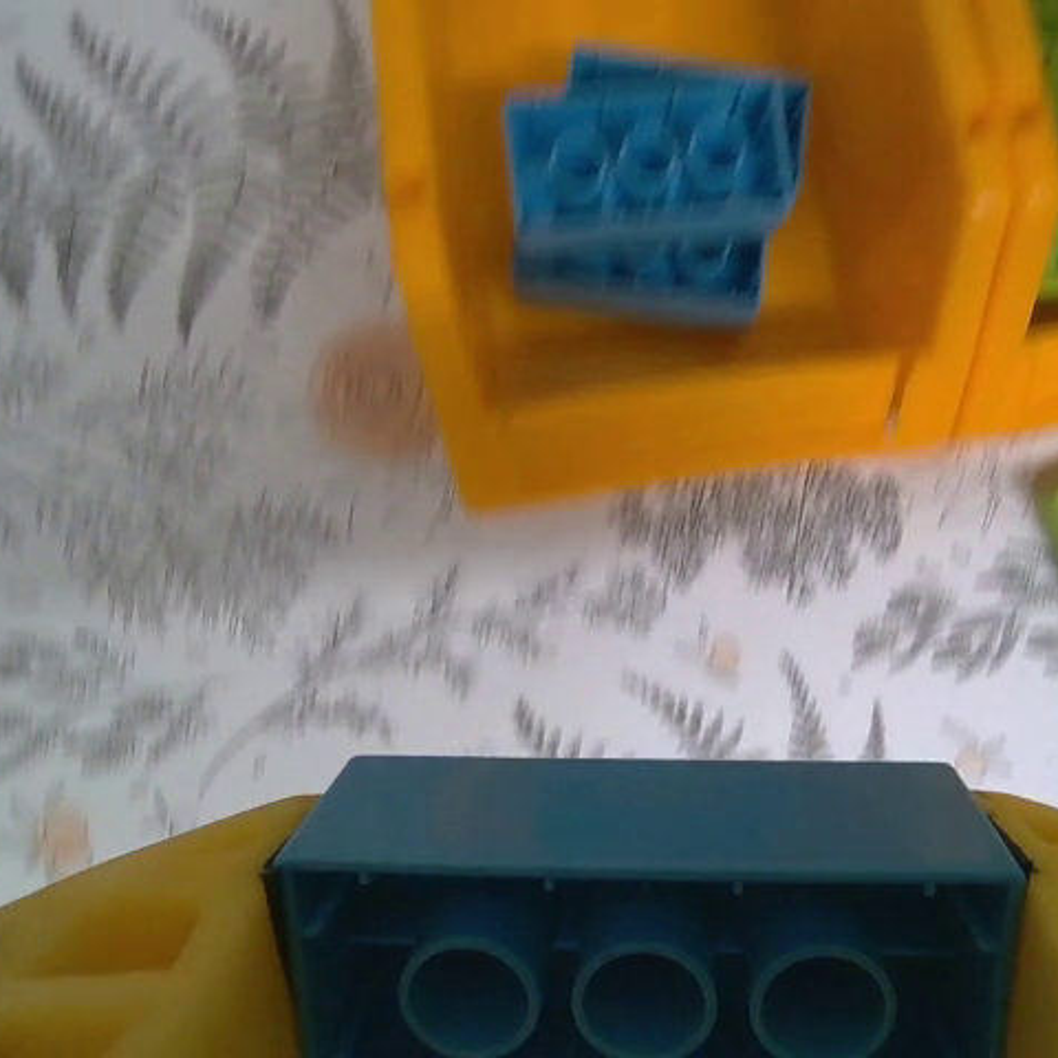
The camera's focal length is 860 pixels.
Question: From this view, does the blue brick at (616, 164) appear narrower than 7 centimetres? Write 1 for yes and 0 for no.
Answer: 1

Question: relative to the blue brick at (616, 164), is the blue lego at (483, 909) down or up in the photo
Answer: down

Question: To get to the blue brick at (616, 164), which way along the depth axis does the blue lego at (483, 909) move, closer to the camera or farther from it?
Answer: farther

